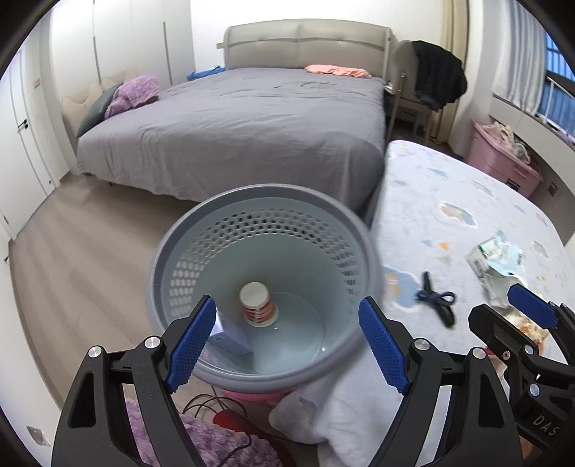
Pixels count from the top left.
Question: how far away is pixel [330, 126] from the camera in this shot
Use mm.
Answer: around 456 millimetres

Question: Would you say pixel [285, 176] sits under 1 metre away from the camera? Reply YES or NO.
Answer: YES

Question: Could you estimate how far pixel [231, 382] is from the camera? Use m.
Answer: around 0.146 metres

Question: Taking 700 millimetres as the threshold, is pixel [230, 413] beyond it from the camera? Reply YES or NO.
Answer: NO

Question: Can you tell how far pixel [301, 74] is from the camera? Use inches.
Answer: around 54.3 inches

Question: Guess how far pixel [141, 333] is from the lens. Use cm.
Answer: around 59.3 centimetres

